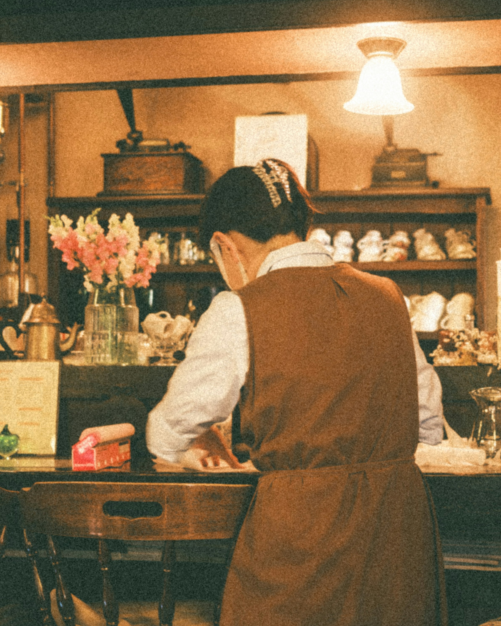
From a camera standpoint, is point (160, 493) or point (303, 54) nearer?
point (160, 493)

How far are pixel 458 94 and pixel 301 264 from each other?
3.70 metres

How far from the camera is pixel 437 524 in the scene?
188cm

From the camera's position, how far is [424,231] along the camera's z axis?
15.3 ft

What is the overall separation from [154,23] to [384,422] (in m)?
1.79

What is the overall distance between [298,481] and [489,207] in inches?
143

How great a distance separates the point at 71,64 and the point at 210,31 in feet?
2.17

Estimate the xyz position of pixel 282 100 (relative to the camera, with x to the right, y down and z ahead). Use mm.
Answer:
(195, -1272, 5076)

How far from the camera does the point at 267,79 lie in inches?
127

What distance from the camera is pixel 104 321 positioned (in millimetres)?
2801

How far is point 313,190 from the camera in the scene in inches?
185

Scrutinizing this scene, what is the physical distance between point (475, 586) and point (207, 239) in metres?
1.35

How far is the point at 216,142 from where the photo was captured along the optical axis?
517 cm

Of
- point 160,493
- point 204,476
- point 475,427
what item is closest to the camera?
point 160,493

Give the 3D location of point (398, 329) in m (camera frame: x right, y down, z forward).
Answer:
(0.29, 0.03, 1.62)

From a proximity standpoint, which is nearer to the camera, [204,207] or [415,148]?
[204,207]

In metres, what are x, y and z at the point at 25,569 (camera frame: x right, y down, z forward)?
(-0.70, 0.80, 2.69)

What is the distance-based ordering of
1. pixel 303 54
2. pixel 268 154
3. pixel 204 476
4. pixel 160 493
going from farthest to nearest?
1. pixel 268 154
2. pixel 303 54
3. pixel 204 476
4. pixel 160 493

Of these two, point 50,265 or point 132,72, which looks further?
point 50,265

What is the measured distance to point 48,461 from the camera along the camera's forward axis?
239 cm

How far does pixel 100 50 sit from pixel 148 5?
39cm

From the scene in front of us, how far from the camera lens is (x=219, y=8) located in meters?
2.74

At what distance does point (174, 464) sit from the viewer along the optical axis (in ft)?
6.47
